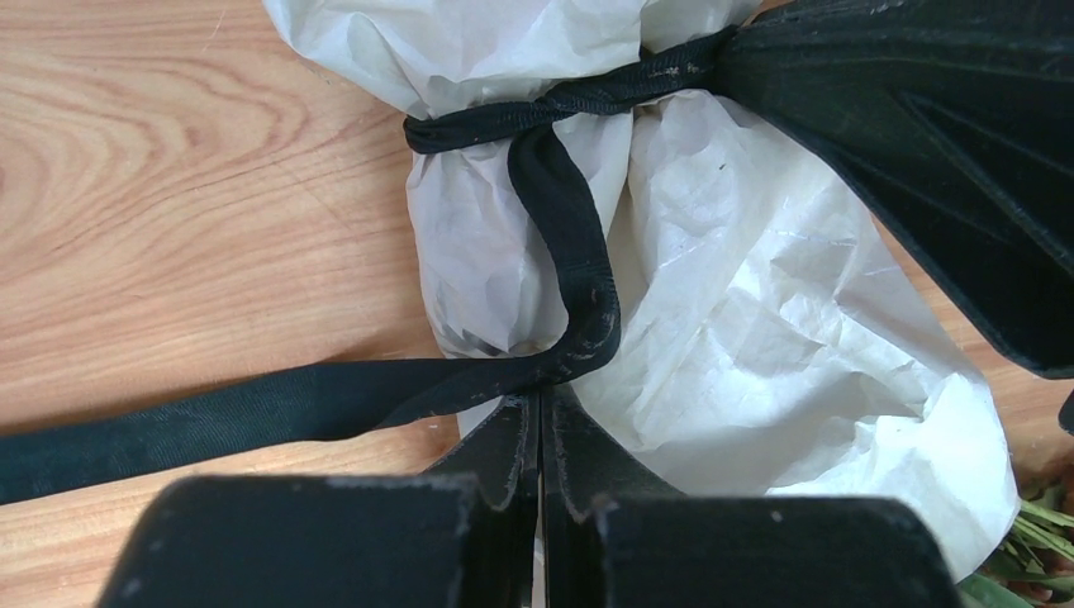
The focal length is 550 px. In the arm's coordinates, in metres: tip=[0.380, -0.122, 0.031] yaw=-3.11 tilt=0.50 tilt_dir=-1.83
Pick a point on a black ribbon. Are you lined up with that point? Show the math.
Black ribbon: at (253, 405)
Where the gripper would land: (531, 338)
Error right in the image ≈ -0.083 m
Error up in the image ≈ -0.016 m
Image right, in the arm's axes = (cos(yaw), sin(yaw)) = (cos(-3.11), sin(-3.11)) = (-1.000, -0.032)
Image up, in the arm's axes = (-sin(yaw), cos(yaw)) = (0.032, -1.000)
Move = error right · image right + error up · image up = -0.083 · (-1.000, -0.032) + (-0.016) · (0.032, -1.000) = (0.082, 0.019) m
Target = tip + move = (0.380, -0.122) + (0.082, 0.019) = (0.462, -0.103) m
Distance to move = √(0.082² + 0.019²) = 0.084 m
Lined up (within 0.02 m)? 0.084 ≥ 0.02, so no
